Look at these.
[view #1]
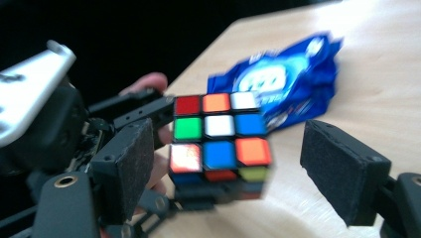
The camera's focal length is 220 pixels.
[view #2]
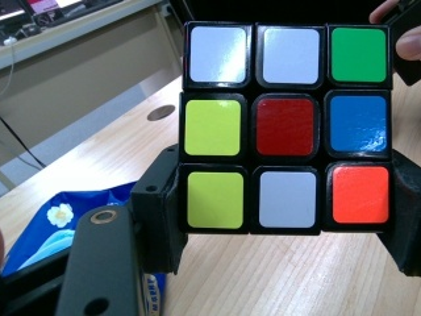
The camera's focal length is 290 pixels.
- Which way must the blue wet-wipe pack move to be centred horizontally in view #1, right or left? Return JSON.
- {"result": "left"}
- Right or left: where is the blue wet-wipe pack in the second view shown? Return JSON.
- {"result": "left"}
